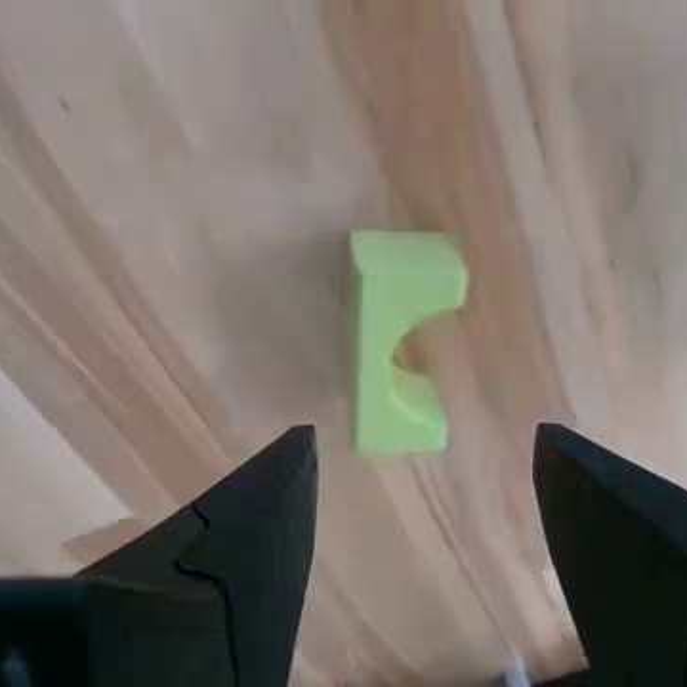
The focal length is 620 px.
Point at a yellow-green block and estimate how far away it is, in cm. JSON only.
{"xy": [411, 275], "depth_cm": 15.7}
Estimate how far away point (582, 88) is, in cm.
16.9
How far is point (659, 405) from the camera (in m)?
0.236
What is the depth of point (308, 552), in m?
0.095
